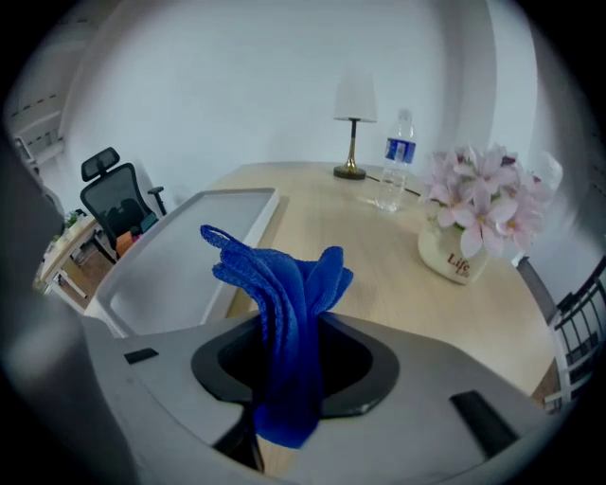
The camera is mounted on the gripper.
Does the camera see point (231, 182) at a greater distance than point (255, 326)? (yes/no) yes
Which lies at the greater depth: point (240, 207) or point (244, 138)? point (244, 138)
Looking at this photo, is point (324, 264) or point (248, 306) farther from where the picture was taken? point (248, 306)
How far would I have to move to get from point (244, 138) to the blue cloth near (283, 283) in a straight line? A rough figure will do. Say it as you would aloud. thirty-six inches
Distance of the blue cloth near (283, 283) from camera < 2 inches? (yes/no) no
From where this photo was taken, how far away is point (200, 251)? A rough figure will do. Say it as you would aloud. eight inches
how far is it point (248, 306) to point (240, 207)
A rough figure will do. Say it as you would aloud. nine inches
